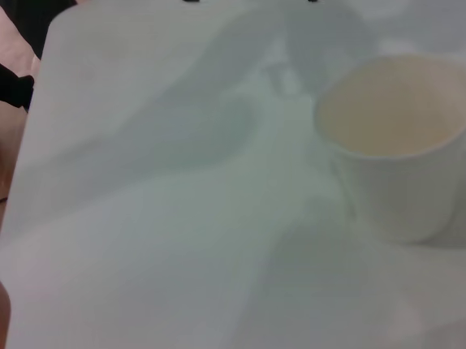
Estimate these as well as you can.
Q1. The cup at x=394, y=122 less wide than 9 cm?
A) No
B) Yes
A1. B)

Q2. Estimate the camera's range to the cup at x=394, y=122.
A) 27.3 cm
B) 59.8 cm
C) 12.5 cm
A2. A)

